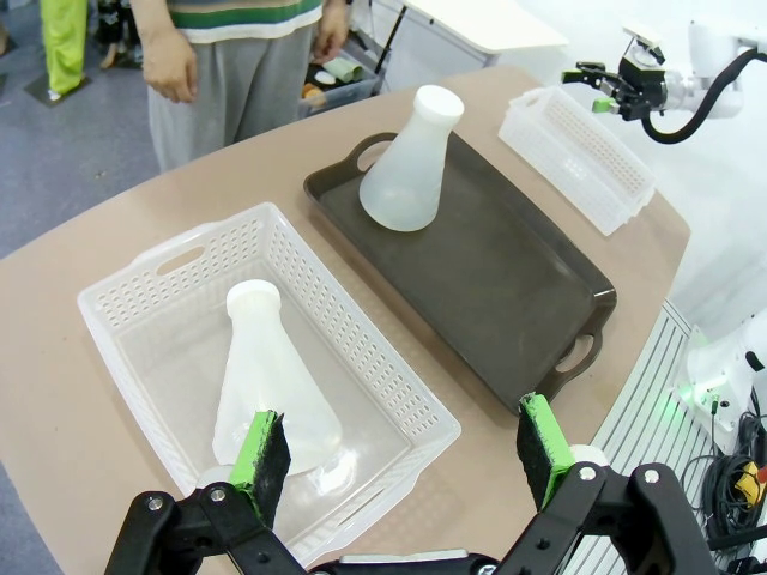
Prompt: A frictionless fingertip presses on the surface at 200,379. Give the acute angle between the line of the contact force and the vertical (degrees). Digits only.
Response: 1

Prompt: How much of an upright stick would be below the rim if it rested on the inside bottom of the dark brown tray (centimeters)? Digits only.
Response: 2.4

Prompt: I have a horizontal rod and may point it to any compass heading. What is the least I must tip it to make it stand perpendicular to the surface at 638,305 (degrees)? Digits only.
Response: 90

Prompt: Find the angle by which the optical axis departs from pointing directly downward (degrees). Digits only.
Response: 35

